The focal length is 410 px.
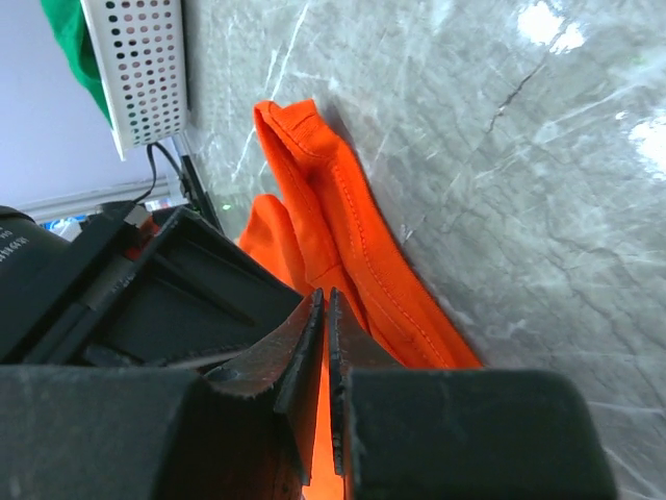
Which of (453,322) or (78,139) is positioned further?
(78,139)

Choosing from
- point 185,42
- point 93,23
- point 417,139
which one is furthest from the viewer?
point 185,42

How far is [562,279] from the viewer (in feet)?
0.379

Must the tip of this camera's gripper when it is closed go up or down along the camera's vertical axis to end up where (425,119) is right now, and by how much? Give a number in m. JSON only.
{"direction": "up", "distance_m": 0.065}

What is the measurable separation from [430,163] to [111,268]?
0.129 m

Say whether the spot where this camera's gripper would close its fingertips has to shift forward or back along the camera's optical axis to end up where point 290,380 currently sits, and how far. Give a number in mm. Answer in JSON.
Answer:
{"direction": "back", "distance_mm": 65}

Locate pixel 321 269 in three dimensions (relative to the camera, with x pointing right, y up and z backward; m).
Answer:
(-0.010, -0.011, -0.203)

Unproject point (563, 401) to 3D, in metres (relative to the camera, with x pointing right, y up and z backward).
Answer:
(0.018, -0.012, -0.032)

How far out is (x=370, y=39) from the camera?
0.531ft

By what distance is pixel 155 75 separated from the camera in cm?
41.9

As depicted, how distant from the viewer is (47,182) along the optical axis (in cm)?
75.4

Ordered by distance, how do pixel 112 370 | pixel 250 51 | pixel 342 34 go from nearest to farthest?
pixel 112 370, pixel 342 34, pixel 250 51

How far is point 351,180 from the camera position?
192 mm

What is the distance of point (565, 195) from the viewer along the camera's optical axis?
0.108 meters

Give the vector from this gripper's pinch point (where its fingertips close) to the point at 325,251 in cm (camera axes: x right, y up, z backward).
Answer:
(-0.3, 1.7, -5.3)

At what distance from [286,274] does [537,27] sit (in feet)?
0.569

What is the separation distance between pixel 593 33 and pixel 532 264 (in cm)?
6.2

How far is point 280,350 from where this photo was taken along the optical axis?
90mm

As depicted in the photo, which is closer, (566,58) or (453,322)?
(566,58)

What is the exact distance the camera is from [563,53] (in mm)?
99

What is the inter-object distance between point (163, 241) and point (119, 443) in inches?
5.42

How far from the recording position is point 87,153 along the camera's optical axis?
0.743m

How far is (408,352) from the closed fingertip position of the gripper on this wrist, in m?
0.055

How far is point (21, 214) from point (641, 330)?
21.7 cm

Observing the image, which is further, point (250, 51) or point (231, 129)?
point (231, 129)

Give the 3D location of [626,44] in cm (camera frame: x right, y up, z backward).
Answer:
(6.2, 4.4, -8.7)

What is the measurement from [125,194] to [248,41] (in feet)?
2.105
